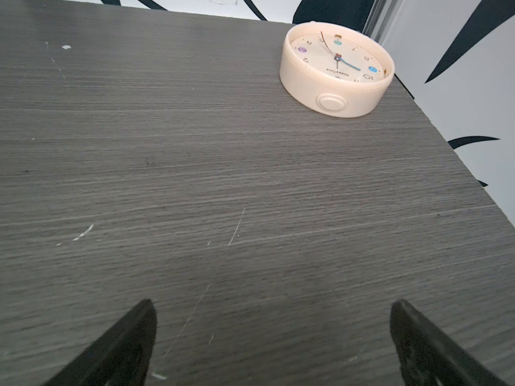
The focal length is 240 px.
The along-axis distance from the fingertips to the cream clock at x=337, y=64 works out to 21.9 cm.
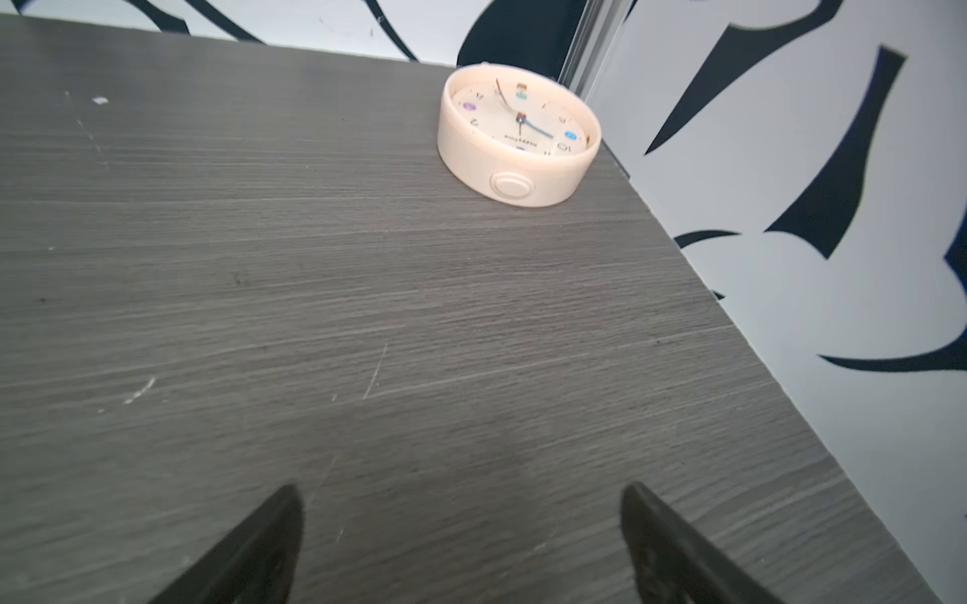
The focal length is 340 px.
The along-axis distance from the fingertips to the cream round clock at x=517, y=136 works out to 20.2 cm.
